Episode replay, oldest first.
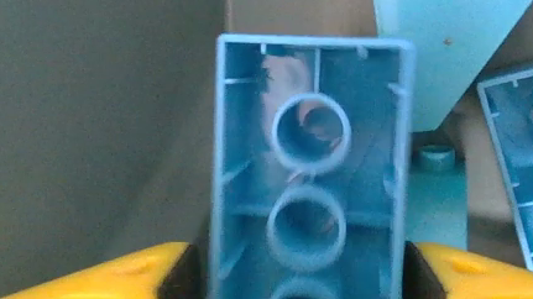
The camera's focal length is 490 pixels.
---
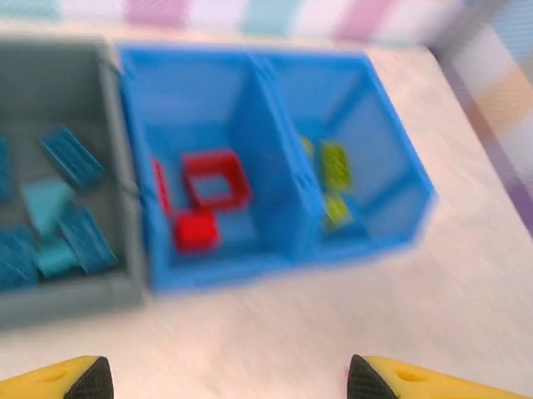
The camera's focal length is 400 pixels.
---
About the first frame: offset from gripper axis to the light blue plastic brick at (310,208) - right by 2 mm / up by 9 mm
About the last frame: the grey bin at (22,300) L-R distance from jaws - left by 163 mm
